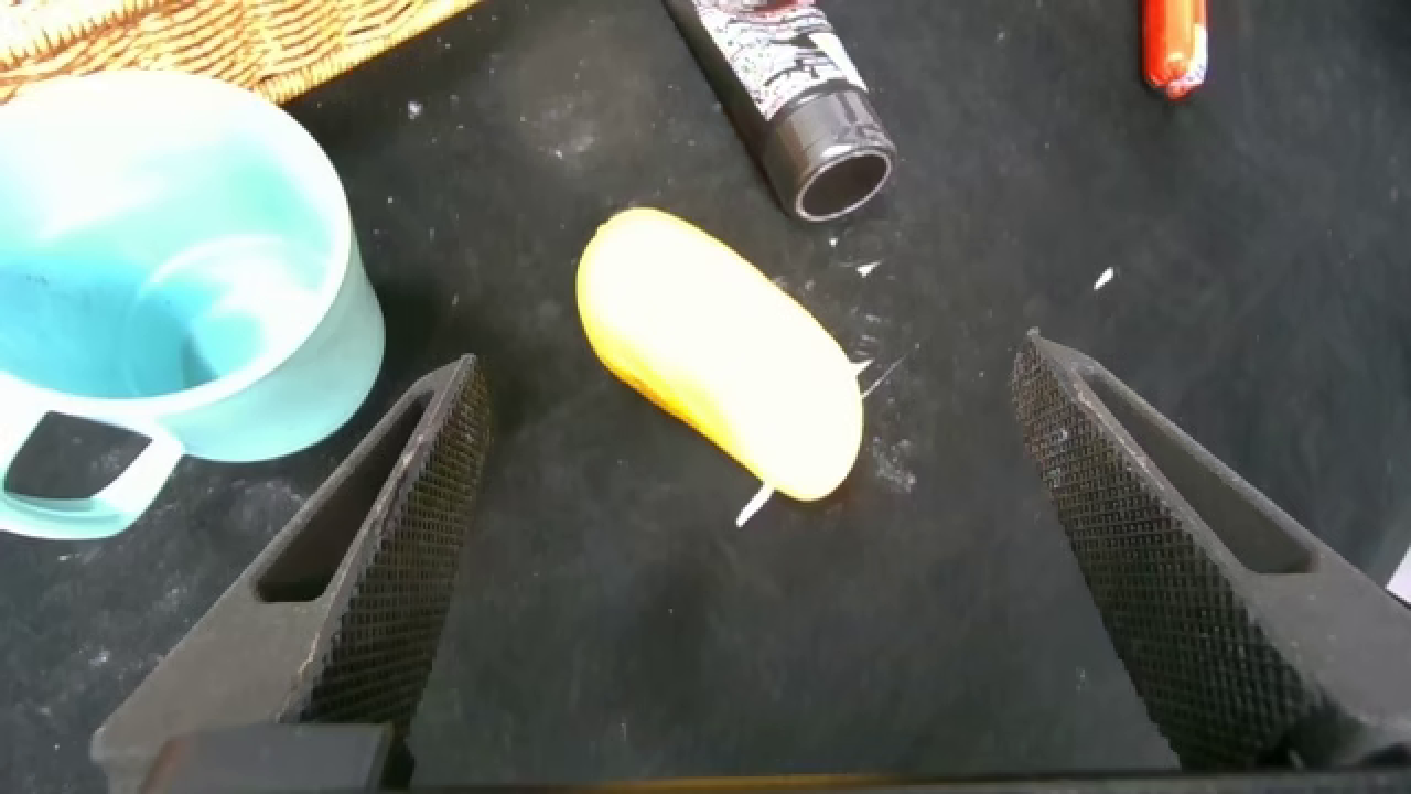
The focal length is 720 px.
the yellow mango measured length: 0.115 m
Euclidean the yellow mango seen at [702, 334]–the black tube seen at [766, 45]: 0.137 m
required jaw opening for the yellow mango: 0.055 m
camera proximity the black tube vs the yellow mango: the yellow mango
